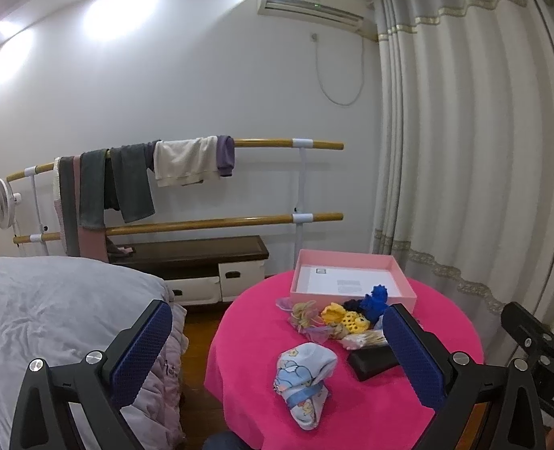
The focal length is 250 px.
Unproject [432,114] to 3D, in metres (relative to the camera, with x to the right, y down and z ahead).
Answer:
(0.989, -0.714, 1.256)

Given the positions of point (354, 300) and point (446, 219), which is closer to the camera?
point (354, 300)

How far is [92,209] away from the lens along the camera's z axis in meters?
1.364

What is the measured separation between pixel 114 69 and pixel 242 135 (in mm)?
1222

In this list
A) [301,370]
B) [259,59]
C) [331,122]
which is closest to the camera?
[301,370]

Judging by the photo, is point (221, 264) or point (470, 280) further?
point (221, 264)

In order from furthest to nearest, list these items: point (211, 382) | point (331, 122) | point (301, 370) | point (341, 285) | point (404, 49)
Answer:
point (331, 122) > point (404, 49) > point (341, 285) > point (211, 382) > point (301, 370)

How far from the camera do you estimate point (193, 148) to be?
4.815 ft

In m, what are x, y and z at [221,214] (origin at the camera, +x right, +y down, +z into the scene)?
(-0.440, -0.085, 1.947)

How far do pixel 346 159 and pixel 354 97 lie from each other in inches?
22.33

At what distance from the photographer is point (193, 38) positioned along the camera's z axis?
4.733ft

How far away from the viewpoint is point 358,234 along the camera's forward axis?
2309 millimetres

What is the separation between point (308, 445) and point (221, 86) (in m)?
1.984

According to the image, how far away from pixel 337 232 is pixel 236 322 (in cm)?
184.7

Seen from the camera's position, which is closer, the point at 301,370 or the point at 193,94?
the point at 301,370

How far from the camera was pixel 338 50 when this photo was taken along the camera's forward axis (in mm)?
1728

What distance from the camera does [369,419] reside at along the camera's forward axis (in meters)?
0.292

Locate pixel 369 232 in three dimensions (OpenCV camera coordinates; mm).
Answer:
(881, 68, 2282)

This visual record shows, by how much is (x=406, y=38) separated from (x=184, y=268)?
234.2 cm

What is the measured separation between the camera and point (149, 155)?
4.667ft

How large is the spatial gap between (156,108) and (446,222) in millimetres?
2131

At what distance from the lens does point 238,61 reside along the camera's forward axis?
1593mm

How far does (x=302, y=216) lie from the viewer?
173.6cm
